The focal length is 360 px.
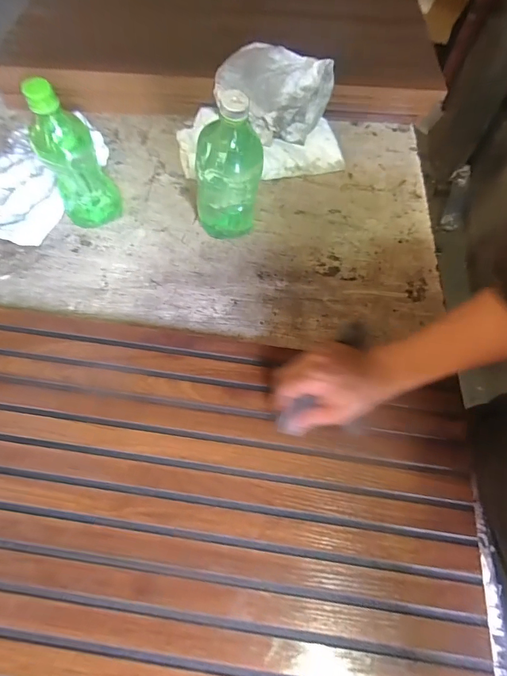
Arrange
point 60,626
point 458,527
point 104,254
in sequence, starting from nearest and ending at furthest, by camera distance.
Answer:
1. point 60,626
2. point 458,527
3. point 104,254

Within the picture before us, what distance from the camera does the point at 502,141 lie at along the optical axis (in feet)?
4.99

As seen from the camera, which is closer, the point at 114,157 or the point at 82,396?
the point at 82,396

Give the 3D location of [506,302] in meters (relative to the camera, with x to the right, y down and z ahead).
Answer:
(0.228, -0.032, 0.327)

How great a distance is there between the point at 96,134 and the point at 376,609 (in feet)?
2.47

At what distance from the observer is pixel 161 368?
436 millimetres

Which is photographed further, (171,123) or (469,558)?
(171,123)

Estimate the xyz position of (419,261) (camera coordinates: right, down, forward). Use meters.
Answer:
(0.247, -0.114, 0.542)

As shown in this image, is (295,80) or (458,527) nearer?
(458,527)

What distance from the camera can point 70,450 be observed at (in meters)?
0.39

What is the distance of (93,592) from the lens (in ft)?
1.10

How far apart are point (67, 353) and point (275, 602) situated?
0.35 m

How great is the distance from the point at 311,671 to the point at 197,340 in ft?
1.12

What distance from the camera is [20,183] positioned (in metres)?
0.57

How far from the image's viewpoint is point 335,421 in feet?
1.27

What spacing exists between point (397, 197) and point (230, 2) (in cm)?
52.2

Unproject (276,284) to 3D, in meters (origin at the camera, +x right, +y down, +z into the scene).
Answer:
(0.033, -0.075, 0.514)

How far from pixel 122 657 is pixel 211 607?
3.28 inches

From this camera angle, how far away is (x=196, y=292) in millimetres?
506

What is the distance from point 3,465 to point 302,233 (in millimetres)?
487

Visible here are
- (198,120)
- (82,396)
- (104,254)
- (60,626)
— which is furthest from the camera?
(198,120)

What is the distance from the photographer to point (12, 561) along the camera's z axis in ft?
1.14

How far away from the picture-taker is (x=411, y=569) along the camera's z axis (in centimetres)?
35.1
